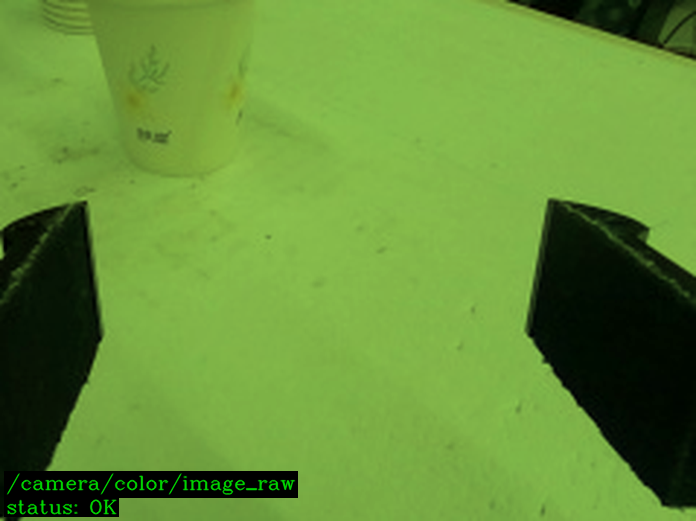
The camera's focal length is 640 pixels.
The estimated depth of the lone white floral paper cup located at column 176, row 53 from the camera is 232mm.
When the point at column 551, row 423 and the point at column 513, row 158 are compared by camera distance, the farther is the point at column 513, row 158.
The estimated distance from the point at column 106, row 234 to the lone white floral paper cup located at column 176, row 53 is 74mm.
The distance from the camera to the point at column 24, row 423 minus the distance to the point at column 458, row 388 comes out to -126mm.
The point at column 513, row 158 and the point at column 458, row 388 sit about 147mm from each other.
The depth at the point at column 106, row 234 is 239mm.
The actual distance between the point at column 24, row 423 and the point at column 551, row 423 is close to 162mm.
